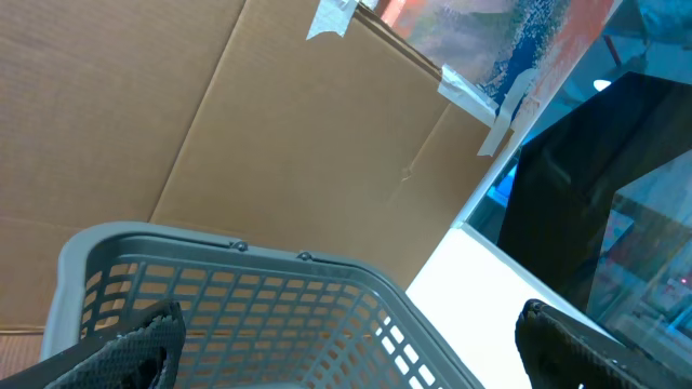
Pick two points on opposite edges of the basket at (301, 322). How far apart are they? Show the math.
Actual size ≈ 41.5 cm
Edges: (57, 287), (454, 355)
Size in the image = √((454 − 57)² + (355 − 287)²) = 403 px
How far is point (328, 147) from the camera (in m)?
0.529
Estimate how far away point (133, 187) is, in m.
0.420
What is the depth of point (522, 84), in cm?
67.7
